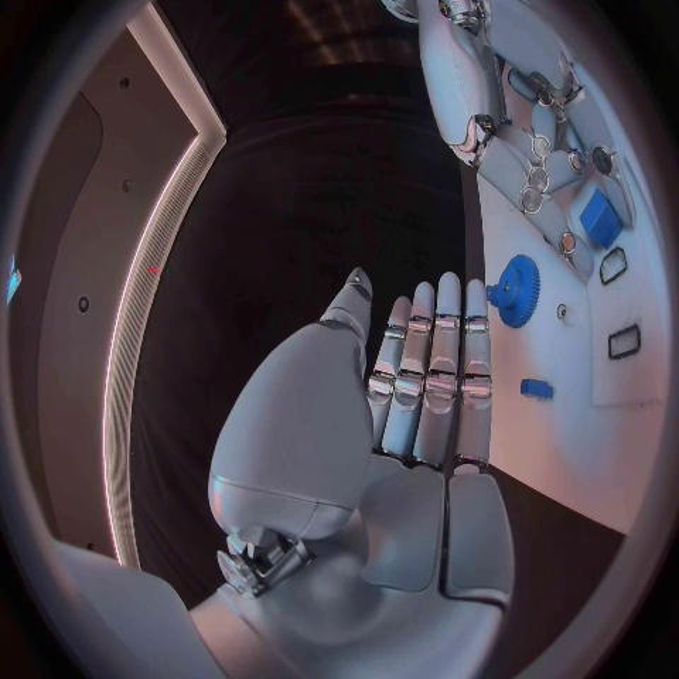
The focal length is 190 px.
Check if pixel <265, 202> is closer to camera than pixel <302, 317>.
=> No.
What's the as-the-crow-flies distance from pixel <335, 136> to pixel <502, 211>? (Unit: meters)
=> roughly 1.005m
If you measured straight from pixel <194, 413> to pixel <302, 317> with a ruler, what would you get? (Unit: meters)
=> About 0.622m, straight-line.
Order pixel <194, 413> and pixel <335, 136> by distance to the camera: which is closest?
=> Pixel <194, 413>, it seems.
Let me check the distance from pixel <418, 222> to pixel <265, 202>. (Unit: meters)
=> roughly 0.713m
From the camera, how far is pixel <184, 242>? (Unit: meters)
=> Around 0.878m.
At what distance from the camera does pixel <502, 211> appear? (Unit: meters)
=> Estimated at 0.193m.
